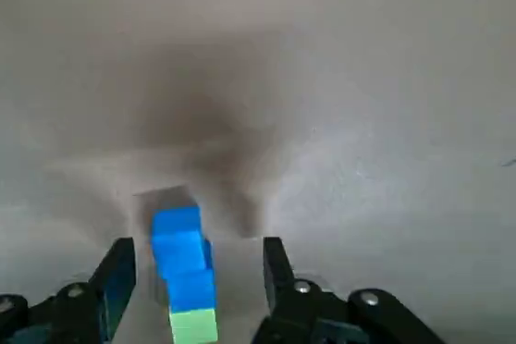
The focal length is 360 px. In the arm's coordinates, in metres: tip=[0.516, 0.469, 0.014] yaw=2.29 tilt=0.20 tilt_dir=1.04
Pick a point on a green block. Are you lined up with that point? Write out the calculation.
Green block: pixel (194, 327)
Spot straight below the gripper: (201, 249)
Gap right in the picture: about -0.004 m
Gap up in the picture: about -0.023 m
Picture right, in the arm's axes = (cos(yaw), sin(yaw)) = (cos(2.29), sin(2.29)) = (-0.659, 0.752)
Picture up, in the arm's axes = (-sin(yaw), cos(yaw)) = (-0.752, -0.659)
Move = gap right * picture right + gap up * picture up = -0.004 * (-0.659, 0.752) + (-0.023) * (-0.752, -0.659) = (0.020, 0.012) m
Goal = tip + move = (0.516, 0.469) + (0.020, 0.012) = (0.536, 0.481) m
Length of the move = sqrt(0.020^2 + 0.012^2) = 0.023 m
Lined up (within 0.02 m)? 0.023 >= 0.02, so no
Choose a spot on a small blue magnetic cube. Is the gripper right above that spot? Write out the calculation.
Small blue magnetic cube: pixel (178, 238)
Spot straight below the gripper: (201, 249)
Gap right in the picture: about -0.009 m
Gap up in the picture: about 0.019 m
Picture right, in the arm's axes = (cos(yaw), sin(yaw)) = (cos(2.29), sin(2.29)) = (-0.659, 0.752)
Picture up, in the arm's axes = (-sin(yaw), cos(yaw)) = (-0.752, -0.659)
Move = gap right * picture right + gap up * picture up = -0.009 * (-0.659, 0.752) + 0.019 * (-0.752, -0.659) = (-0.008, -0.019) m
Goal = tip + move = (0.516, 0.469) + (-0.008, -0.019) = (0.508, 0.450) m
Length of the move = sqrt((-0.008)^2 + (-0.019)^2) = 0.021 m
Lined up (within 0.02 m)? 0.021 >= 0.02, so no
